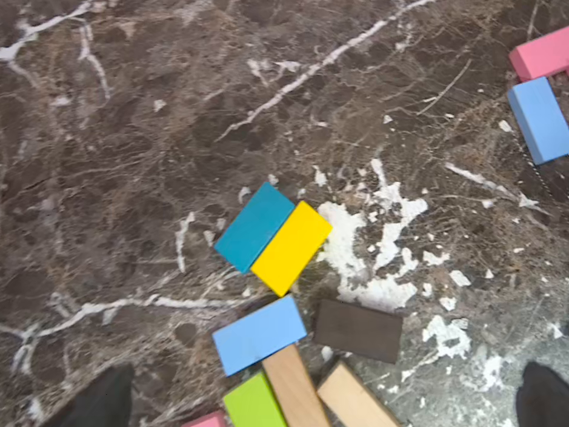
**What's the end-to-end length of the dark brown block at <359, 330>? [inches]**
Roughly 2.4 inches at its longest.

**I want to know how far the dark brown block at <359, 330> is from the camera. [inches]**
It's roughly 11.2 inches from the lens.

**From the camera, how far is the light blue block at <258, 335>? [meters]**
I'd estimate 0.284 meters.

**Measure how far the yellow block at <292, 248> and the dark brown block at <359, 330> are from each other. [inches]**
Close to 2.8 inches.

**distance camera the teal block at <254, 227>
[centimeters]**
30.2 centimeters from the camera.

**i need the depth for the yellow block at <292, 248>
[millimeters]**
It's 298 millimeters away.

